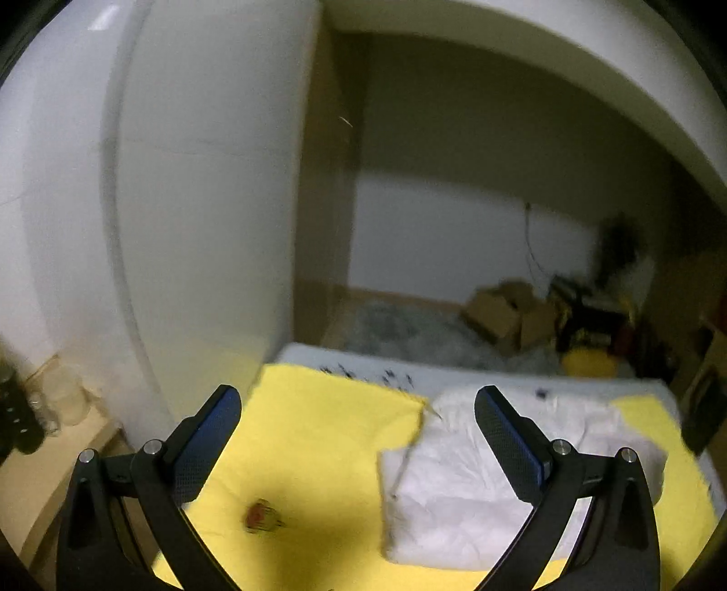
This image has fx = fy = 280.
The spot at <236, 321> — depth?
=> From the lens, the spot at <236, 321> is about 52.0 cm away.
Now determine: the spot at <411, 523> or the spot at <391, 151>, which is farther from the camera?
=> When the spot at <411, 523> and the spot at <391, 151> are compared by camera distance, the farther is the spot at <391, 151>.
Quick check: how far is the spot at <546, 262> from the spot at <411, 523>?
=> Going straight from the spot at <546, 262> to the spot at <411, 523> covers 188.3 cm.
Let me know the depth of the spot at <546, 262>.
=> Looking through the camera, the spot at <546, 262> is about 158.6 cm away.
What is the depth value of the spot at <313, 460>?
=> The camera sees the spot at <313, 460> at a depth of 39.2 cm.
